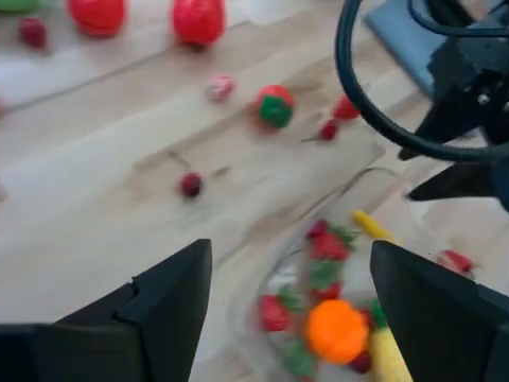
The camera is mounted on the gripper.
**Question:** If a person described the orange pumpkin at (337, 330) as being to the left of the small red strawberry at (31, 25) here, did they make an error?
**Answer:** Yes.

**Question:** Which direction, right or left as seen in the image, should the orange pumpkin be nudged to get it closer to the small red strawberry at (31, 25)?
**Answer:** Left.

**Question:** If this photo were flipped upside down, would the small red strawberry at (31, 25) appear below the orange pumpkin?
**Answer:** Yes.

**Question:** Reading the picture as a north-up map, is the small red strawberry at (31, 25) further south than the orange pumpkin?
**Answer:** No.

